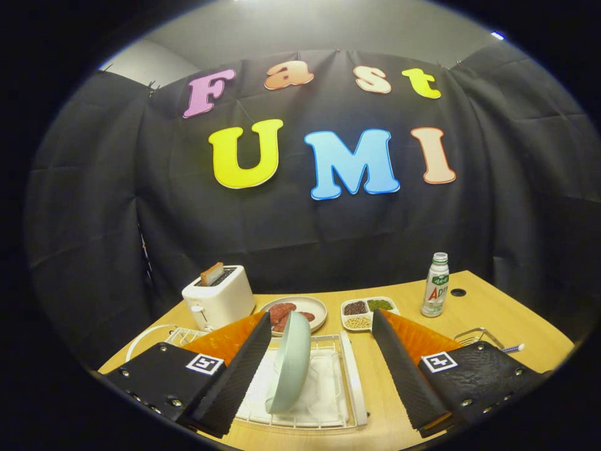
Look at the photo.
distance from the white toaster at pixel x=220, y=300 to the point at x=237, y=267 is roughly 16.7cm
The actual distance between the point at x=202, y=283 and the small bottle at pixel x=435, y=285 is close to 58.1cm.
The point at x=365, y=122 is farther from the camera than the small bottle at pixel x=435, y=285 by 34.0cm.
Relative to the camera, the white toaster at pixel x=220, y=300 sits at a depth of 43.0cm.
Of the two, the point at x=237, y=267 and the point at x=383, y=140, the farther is the point at x=383, y=140.
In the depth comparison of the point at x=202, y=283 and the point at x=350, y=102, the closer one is the point at x=202, y=283.
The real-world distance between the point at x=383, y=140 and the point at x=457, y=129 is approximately 44.3cm.
